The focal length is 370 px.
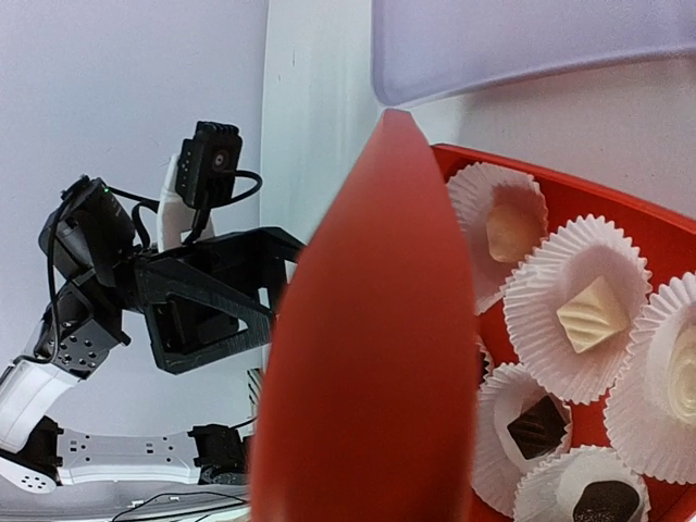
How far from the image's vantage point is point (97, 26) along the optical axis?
0.463 m

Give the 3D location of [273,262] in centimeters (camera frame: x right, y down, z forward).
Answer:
(-4.9, 0.1, 27.1)

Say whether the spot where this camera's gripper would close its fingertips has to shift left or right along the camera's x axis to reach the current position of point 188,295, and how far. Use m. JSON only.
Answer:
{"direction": "left", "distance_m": 0.078}

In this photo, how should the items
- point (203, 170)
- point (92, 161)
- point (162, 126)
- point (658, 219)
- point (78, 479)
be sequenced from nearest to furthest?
point (658, 219), point (203, 170), point (78, 479), point (92, 161), point (162, 126)

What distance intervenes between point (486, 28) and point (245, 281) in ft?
0.764

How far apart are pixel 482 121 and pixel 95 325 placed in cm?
31.0

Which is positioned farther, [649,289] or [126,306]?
[126,306]

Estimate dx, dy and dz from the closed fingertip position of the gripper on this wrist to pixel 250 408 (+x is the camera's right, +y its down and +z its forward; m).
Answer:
(-0.181, 0.245, 0.610)

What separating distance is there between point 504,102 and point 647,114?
0.083 m

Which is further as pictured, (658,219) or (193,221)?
(193,221)

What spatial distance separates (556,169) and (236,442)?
51.2 cm

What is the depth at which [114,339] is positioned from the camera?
0.264m

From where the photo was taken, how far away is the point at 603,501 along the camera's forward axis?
0.117 m

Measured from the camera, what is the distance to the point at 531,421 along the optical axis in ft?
0.528

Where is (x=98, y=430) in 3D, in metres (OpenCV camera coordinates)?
(-0.456, 0.318, 0.555)

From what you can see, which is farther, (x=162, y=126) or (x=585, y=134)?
(x=162, y=126)

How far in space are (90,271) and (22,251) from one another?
1.303ft

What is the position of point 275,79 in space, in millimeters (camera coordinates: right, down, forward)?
(-98, -276, 518)

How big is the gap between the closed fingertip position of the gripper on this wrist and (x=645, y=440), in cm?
11.7

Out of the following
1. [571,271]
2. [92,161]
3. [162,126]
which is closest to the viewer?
[571,271]

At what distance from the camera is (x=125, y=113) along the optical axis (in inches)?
20.46

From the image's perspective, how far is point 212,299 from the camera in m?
0.180

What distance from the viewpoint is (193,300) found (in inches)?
7.22

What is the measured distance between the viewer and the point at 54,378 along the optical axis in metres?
0.263

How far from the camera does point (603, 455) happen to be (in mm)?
125

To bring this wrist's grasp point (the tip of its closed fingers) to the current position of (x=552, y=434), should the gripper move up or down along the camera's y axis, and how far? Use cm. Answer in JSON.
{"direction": "down", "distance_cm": 3.3}

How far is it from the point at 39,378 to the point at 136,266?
20.9 cm
